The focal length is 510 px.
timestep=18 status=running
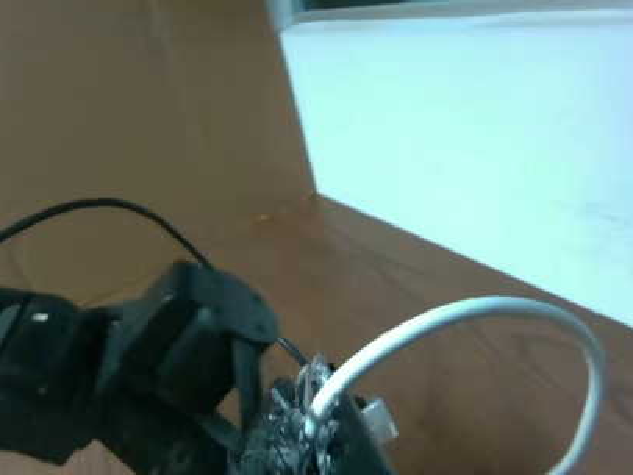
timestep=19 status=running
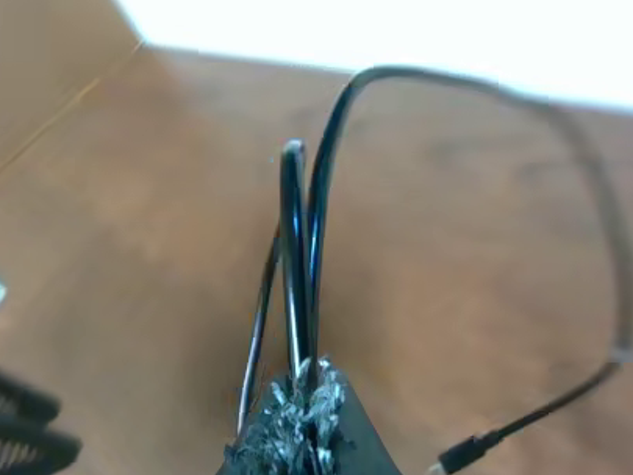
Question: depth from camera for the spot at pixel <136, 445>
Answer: 43.8 cm

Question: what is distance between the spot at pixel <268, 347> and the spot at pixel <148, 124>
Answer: 49.9 cm

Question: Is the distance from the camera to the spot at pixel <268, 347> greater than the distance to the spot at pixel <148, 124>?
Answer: nope

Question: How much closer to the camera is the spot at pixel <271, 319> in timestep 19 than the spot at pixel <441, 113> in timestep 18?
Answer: 26.6 cm

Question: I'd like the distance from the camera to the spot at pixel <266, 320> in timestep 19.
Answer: 47.2 cm

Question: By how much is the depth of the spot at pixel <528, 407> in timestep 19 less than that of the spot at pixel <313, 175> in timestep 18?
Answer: 78.5 cm

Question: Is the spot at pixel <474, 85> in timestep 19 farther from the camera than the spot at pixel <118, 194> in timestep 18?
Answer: nope

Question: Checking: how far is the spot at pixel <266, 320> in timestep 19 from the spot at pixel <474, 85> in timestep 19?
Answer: 33.9 cm

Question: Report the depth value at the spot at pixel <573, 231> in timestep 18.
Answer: 63.8 cm

